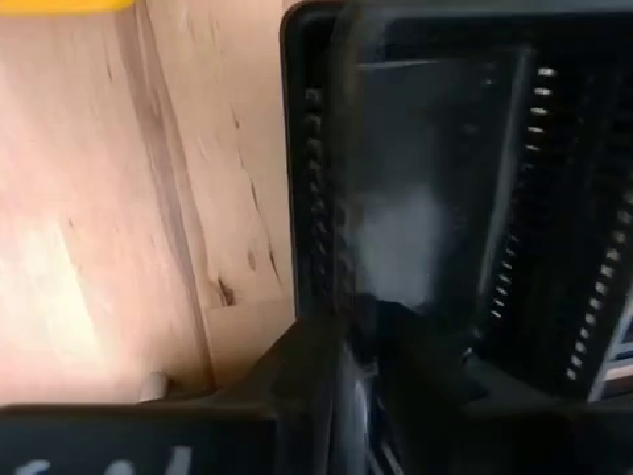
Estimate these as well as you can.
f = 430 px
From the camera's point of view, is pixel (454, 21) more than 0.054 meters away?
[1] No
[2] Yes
2

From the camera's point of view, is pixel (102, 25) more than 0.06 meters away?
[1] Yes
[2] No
1

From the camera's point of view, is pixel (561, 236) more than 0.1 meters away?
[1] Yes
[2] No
1

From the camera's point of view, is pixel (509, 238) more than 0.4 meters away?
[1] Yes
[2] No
2

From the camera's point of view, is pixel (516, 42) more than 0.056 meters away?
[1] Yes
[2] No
1

